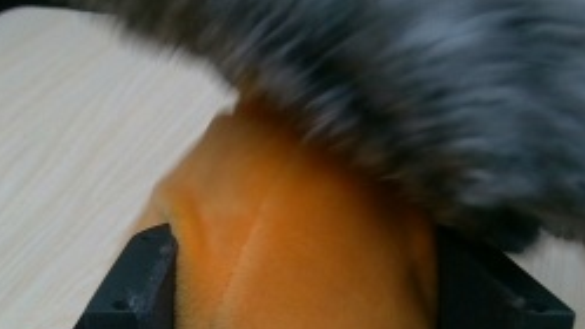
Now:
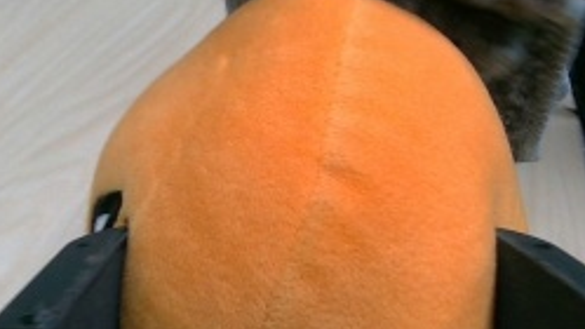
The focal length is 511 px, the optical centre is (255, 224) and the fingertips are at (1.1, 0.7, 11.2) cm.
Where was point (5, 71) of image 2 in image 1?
[91, 164]
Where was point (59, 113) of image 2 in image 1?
[135, 200]
